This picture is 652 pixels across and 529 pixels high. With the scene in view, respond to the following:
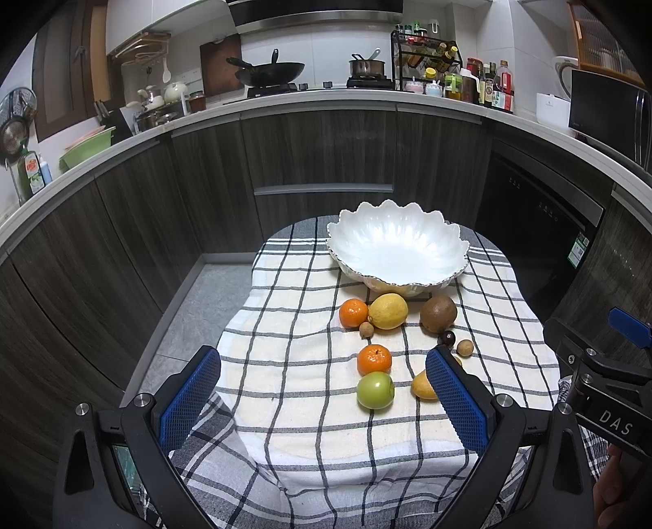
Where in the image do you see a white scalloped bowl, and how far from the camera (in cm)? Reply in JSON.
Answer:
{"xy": [397, 248], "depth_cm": 53.3}

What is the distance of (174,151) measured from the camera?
0.876 m

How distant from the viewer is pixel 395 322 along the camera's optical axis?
0.358 m

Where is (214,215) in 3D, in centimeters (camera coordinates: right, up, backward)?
(-52.5, 29.5, -110.3)

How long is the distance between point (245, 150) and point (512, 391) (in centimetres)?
109.7

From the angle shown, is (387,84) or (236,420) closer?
(236,420)

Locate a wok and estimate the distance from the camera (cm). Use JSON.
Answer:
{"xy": [271, 71], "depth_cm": 79.0}

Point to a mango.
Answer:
(423,385)

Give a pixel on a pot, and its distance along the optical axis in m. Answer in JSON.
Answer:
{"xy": [367, 67], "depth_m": 0.801}

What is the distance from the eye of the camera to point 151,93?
958 mm

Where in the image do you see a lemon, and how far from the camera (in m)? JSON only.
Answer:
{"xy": [387, 310], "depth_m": 0.356}

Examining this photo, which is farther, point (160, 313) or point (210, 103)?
point (210, 103)

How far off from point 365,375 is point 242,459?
7.23 inches

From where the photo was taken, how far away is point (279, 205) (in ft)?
3.457

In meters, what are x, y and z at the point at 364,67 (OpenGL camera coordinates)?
(0.182, 0.911, -0.801)

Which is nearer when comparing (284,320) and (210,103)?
(284,320)

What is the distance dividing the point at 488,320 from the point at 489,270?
5.96 inches

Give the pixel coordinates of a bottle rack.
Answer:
(432, 61)

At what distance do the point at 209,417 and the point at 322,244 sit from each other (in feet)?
1.394

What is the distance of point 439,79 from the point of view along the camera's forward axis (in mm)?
820

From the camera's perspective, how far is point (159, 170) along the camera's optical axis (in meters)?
0.840

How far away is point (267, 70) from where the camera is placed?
2.547 feet

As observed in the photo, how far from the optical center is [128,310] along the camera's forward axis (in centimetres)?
72.9
